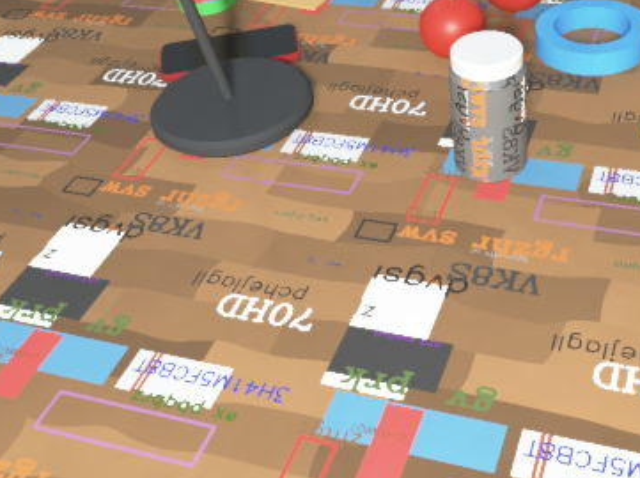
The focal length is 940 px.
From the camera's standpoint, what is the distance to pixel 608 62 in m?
0.867

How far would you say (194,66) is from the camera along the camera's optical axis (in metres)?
0.976

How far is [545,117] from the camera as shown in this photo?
836mm

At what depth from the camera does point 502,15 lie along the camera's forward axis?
989 millimetres

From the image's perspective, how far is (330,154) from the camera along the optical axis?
840 mm

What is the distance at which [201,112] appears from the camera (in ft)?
2.916

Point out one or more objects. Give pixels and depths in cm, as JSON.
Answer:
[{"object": "jar", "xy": [488, 107], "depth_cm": 72.0}]

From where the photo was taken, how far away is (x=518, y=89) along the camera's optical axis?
2.357 feet

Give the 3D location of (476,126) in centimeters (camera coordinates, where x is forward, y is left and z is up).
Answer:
(73.6, -12.4, 9.0)

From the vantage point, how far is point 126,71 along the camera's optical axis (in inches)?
39.51
